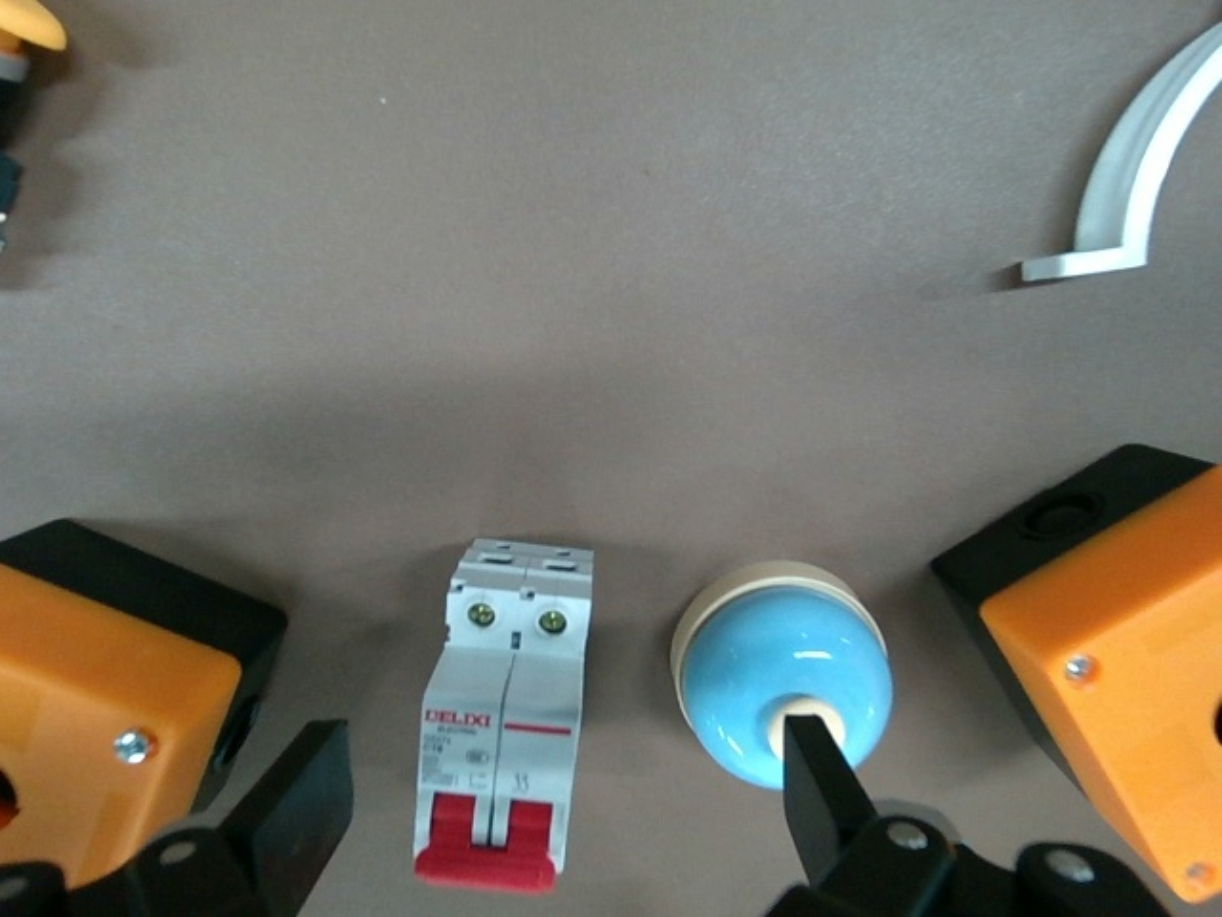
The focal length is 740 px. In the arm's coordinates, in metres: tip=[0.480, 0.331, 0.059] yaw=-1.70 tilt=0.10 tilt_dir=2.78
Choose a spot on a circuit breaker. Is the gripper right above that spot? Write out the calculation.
Circuit breaker: pixel (501, 734)
Spot straight below the gripper: (567, 723)
Error right in the picture ~ -0.015 m
Error up in the picture ~ -0.001 m
Picture right, in the arm's axes = (cos(yaw), sin(yaw)) = (cos(-1.70), sin(-1.70)) = (-0.129, -0.992)
Picture up, in the arm's axes = (-sin(yaw), cos(yaw)) = (0.992, -0.129)
Move = error right * picture right + error up * picture up = -0.015 * (-0.129, -0.992) + (-0.001) * (0.992, -0.129) = (0.001, 0.015) m
Target = tip + move = (0.480, 0.331) + (0.001, 0.015) = (0.481, 0.346) m
Distance to move = sqrt(0.001**2 + 0.015**2) = 0.015 m
Lined up (within 0.02 m)? 0.015 < 0.02, so yes
